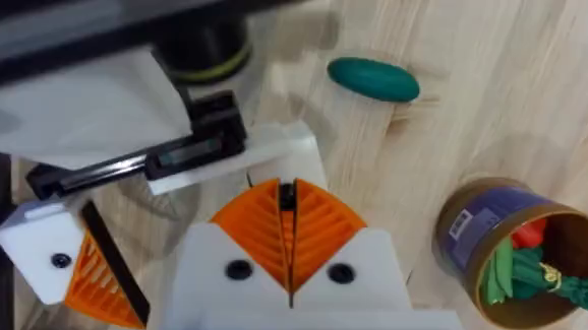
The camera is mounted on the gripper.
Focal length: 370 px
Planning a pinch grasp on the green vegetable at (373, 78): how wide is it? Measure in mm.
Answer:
32 mm
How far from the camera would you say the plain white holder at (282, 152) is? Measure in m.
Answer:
0.191 m
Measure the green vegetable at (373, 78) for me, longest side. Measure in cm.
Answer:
9.1 cm
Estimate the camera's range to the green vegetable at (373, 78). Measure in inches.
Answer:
13.3 in
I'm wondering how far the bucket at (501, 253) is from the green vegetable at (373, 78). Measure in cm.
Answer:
20.9 cm
